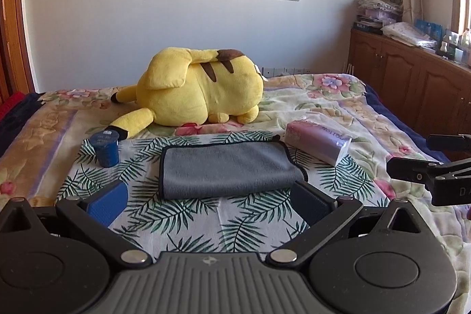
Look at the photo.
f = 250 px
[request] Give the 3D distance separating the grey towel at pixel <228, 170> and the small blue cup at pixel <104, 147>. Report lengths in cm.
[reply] Around 26.5 cm, point to point.
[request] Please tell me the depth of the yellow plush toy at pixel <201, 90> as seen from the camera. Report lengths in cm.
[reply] Its depth is about 72.4 cm.
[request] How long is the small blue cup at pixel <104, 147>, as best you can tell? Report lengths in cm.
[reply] Looks like 8.4 cm.
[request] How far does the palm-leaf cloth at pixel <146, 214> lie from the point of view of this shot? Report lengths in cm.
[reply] It's 41.4 cm away.
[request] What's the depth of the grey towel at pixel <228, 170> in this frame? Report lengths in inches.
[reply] The camera is 20.3 in from the grey towel at pixel <228, 170>.
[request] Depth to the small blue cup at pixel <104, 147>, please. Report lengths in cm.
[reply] About 50.1 cm.
